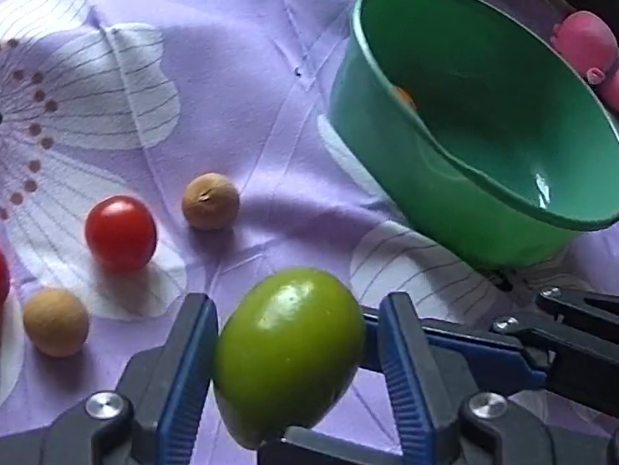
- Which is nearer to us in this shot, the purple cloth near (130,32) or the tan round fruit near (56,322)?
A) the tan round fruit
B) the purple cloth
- A)
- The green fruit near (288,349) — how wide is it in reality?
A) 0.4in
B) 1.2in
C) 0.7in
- B)
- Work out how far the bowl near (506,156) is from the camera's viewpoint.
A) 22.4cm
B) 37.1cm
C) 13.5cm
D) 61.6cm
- B)
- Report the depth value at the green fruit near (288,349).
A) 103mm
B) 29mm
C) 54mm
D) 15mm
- A)
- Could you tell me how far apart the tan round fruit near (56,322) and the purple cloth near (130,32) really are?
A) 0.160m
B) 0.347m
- A)
